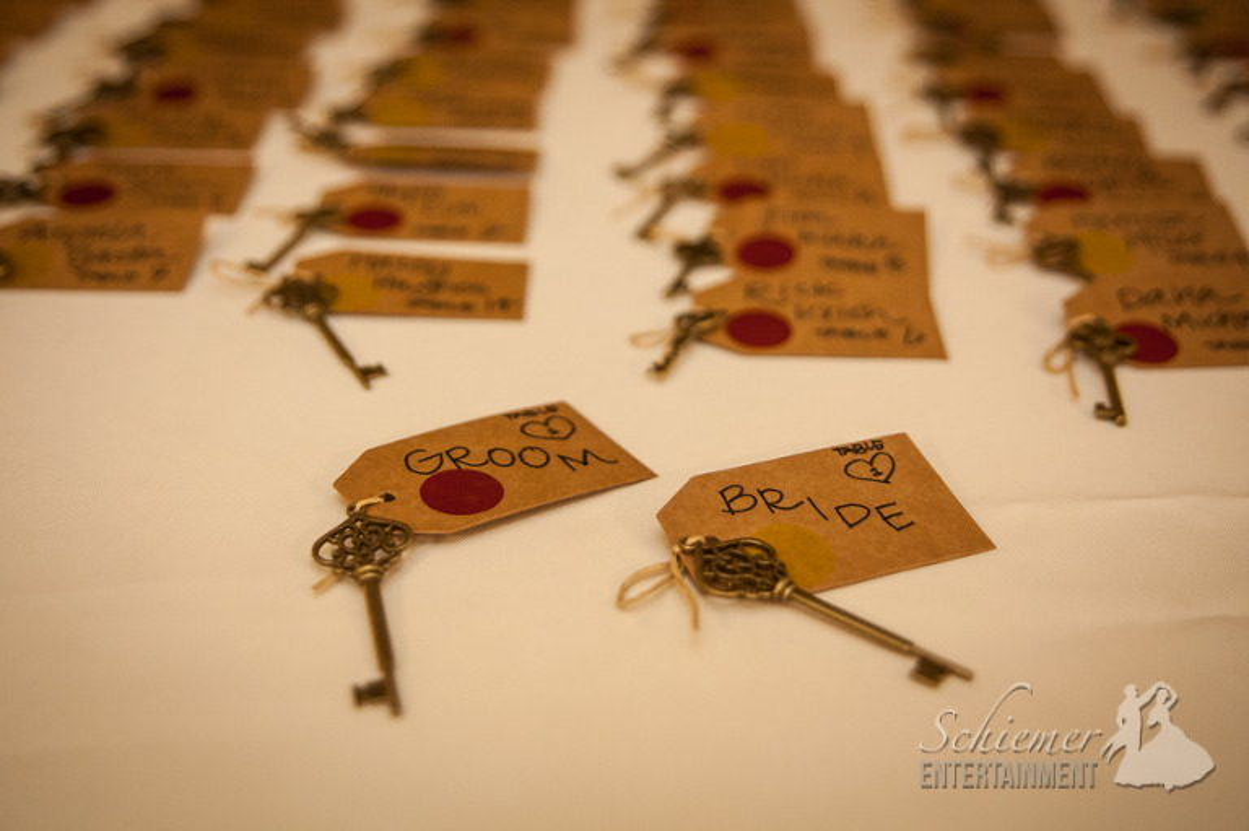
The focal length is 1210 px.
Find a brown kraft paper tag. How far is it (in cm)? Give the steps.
Position in the image: (835, 511)
Edges: (665, 504), (974, 521)
Size in pixels = sqrt((974 - 665)**2 + (521 - 504)**2) = 309 px
Actual size ~ 8.0 cm
Distance from the camera = focal length * actual size / size in pixels = 1210 * 8.0 / 309 = 31.3 cm
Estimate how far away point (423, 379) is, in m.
0.361
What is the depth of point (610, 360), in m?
0.372
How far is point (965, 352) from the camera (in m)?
0.378
